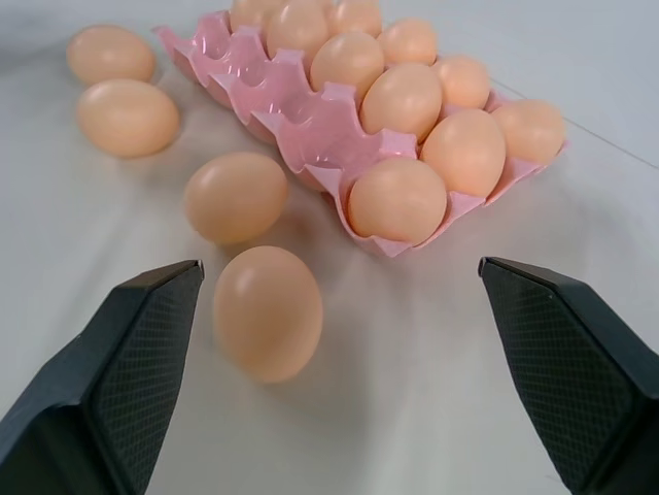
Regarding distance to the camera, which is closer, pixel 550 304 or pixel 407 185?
pixel 550 304

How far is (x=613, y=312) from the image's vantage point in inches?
2.68

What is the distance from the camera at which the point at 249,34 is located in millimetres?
246

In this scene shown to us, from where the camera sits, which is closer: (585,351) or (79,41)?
(585,351)

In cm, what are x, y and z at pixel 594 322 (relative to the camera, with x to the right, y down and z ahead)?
(4.4, 1.2, 6.6)

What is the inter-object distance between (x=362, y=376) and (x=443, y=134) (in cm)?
11.7

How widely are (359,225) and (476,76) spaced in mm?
112

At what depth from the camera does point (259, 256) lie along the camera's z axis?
0.459 ft

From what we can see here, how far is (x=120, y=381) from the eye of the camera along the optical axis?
61mm

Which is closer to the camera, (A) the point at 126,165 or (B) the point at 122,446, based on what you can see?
(B) the point at 122,446

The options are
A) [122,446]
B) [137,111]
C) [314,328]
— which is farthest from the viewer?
[137,111]

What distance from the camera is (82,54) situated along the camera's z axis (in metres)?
0.219

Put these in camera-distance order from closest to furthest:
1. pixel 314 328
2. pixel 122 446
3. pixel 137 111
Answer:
pixel 122 446
pixel 314 328
pixel 137 111

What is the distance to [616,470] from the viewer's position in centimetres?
6.0

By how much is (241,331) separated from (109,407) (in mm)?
71

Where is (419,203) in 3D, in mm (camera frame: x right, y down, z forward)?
(39, -18, 168)

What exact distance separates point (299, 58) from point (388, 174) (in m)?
0.105

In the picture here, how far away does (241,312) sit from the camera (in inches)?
5.08

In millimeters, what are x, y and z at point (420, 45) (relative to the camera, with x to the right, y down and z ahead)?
(58, -121, 241)

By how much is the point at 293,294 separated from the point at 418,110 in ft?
0.387

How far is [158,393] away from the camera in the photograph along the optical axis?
73 mm

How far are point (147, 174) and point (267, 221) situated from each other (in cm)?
8.3

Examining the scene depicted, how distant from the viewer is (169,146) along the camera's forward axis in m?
0.229
